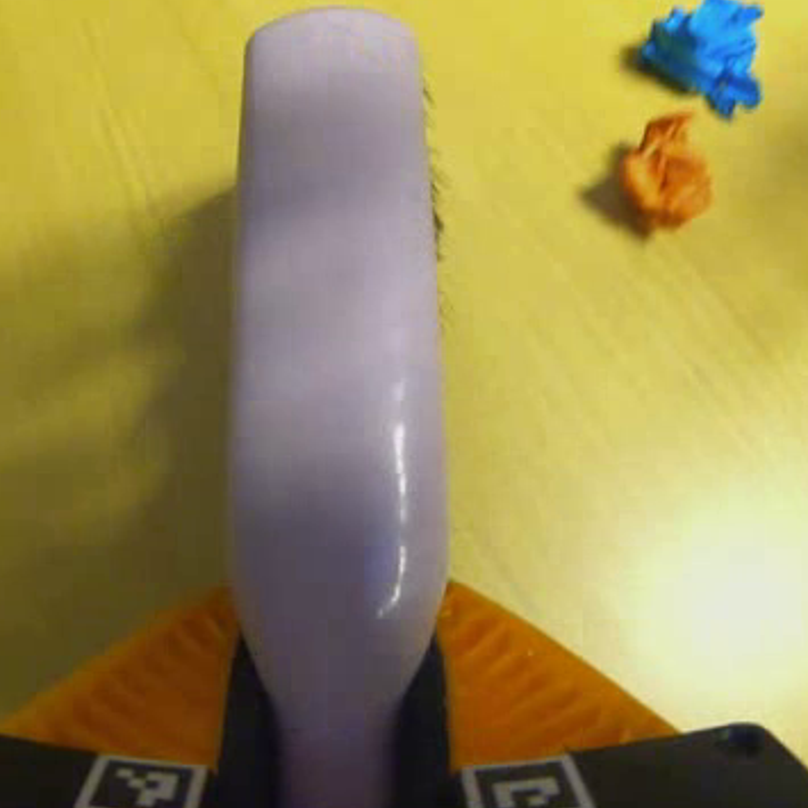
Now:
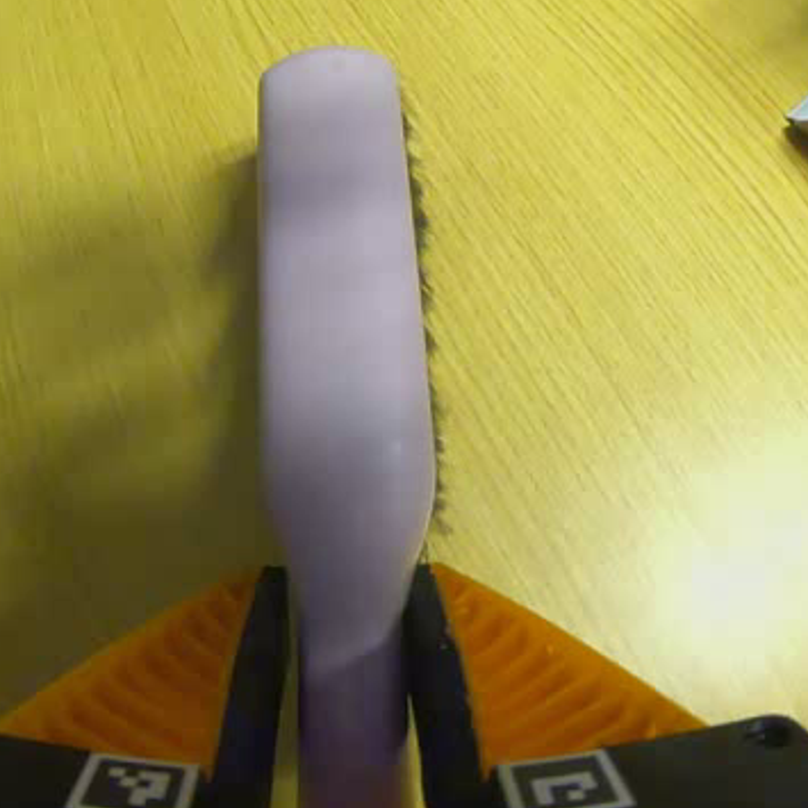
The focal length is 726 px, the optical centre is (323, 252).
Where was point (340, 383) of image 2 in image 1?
moved
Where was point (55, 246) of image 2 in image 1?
[40, 476]
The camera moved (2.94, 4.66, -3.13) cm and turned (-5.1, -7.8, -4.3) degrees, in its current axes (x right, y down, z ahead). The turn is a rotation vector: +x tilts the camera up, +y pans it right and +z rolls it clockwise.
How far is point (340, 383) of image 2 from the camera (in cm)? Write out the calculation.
Match in image 1: it moved, so can't triangulate
Depth by eye ≈ 12.4 cm
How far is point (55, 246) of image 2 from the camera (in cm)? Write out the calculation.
Match in image 1: (40, 476)
Lens distortion: too large to triangulate
Depth by eye ≈ 21.3 cm
